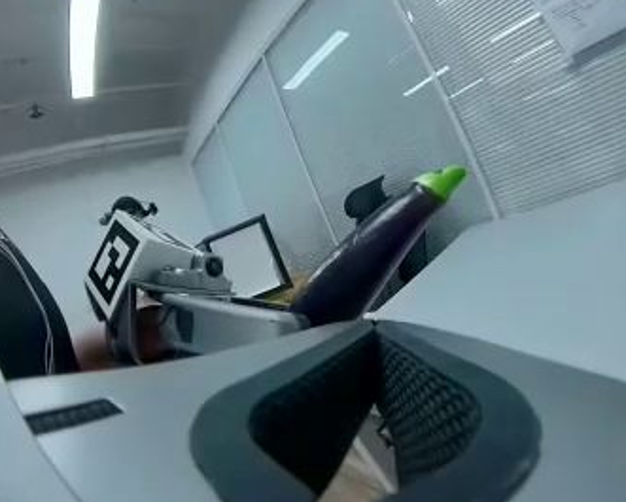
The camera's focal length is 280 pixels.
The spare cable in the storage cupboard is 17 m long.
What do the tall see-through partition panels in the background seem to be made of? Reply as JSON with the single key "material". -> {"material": "glass"}
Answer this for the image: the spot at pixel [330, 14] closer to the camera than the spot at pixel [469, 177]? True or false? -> false
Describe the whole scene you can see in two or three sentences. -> A dark purple eggplant with a bright green tip stands out beyond the black textured gripper fingers in the foreground. To its left is another device carrying a white block with a black square marker, with a dark-framed screen or panel behind it. The setting looks like an office, with partition walls, a black chair and a bright ceiling light.
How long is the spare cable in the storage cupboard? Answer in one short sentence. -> The spare cable is 17 m long.
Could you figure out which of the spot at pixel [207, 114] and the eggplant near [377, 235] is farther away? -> spot at pixel [207, 114]
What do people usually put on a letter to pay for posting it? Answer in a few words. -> A postage stamp
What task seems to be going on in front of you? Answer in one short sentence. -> An eggplant seems to be being handled with grippers.
